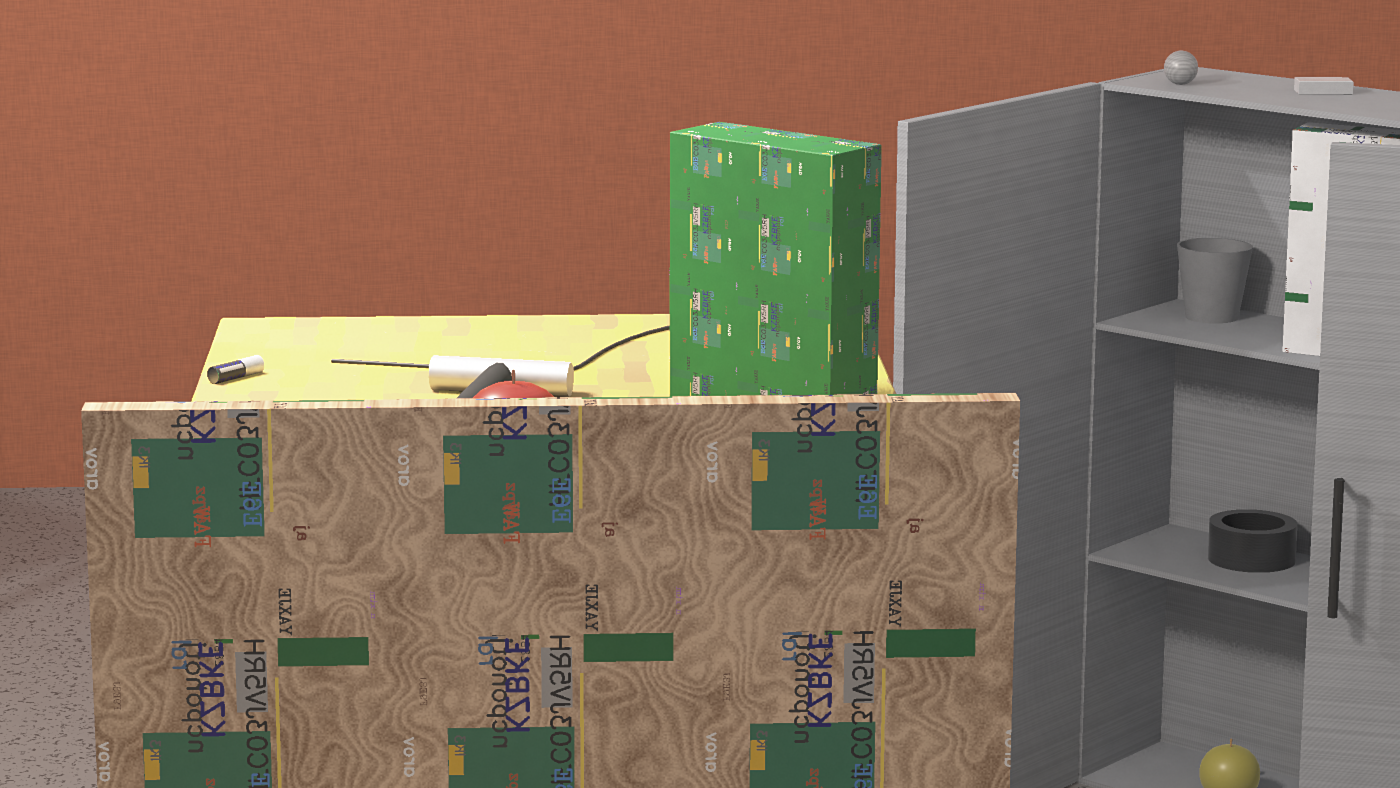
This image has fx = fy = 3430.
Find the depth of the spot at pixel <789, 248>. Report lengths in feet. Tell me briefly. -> Along the camera's viewing axis, the spot at pixel <789, 248> is 8.4 feet out.
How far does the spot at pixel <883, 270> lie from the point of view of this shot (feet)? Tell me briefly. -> The spot at pixel <883, 270> appears at a camera distance of 18.1 feet.
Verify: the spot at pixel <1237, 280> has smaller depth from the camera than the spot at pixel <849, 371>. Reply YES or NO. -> NO
